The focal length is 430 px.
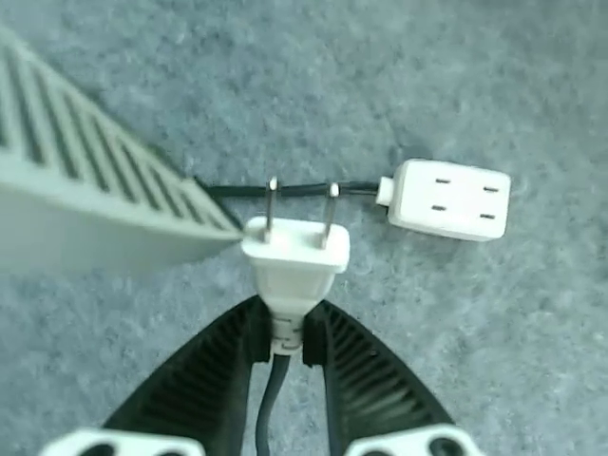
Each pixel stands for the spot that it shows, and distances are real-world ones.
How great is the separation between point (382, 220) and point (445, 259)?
1.37 inches

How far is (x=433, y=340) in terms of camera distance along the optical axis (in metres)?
0.19

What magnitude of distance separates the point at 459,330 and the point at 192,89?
162 mm

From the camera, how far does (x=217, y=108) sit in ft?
0.63

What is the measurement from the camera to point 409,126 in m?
0.20

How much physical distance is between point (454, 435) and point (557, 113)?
196 millimetres

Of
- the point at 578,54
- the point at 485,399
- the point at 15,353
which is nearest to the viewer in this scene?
the point at 15,353

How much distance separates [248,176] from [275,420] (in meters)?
0.11

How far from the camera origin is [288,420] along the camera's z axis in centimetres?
18.2

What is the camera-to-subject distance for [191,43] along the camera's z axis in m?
0.19

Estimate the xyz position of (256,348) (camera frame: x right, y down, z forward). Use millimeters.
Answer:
(-15, 32, 113)

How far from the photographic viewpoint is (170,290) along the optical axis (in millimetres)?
182

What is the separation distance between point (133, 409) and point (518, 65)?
226mm

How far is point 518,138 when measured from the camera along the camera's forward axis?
0.697 ft

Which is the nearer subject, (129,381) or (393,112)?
(129,381)

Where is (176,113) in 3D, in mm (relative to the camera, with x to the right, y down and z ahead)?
(-61, -51, 190)

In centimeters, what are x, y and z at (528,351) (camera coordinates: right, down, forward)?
(10.0, 5.8, 20.1)

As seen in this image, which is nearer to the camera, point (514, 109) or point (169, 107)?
point (169, 107)

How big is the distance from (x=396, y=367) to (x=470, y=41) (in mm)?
181

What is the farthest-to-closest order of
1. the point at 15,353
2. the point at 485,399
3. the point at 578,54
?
the point at 578,54, the point at 485,399, the point at 15,353

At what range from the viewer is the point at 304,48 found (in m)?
0.20

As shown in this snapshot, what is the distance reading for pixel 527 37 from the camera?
220 millimetres
